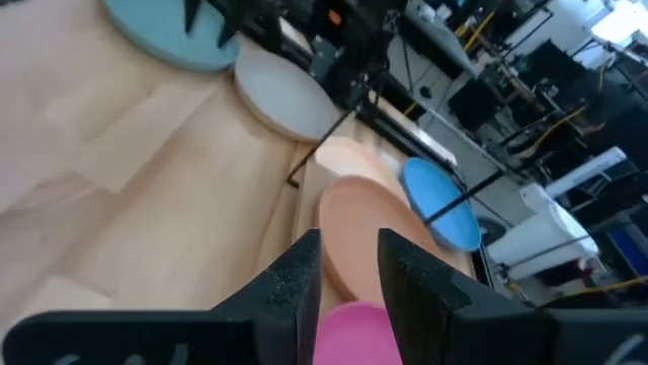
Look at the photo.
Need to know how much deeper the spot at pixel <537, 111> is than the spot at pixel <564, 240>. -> ~1.69 m
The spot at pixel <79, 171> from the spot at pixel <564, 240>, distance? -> ~2.93 m
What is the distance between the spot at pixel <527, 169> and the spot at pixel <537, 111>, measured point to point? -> ~0.74 m
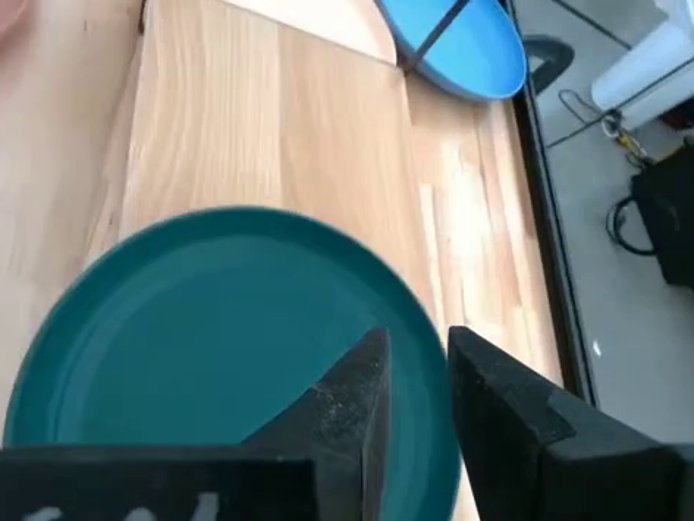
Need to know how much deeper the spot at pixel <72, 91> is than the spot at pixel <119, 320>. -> ~0.10 m
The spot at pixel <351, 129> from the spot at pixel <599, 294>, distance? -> ~1.87 m
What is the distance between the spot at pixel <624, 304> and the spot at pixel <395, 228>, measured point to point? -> ~1.99 m
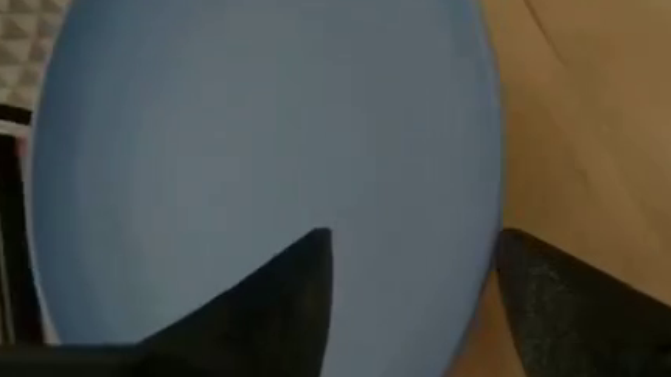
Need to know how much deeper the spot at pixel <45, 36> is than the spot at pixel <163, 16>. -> ~0.12 m
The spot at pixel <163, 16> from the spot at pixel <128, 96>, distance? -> ~0.04 m
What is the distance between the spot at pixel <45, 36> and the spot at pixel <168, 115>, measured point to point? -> ~0.18 m
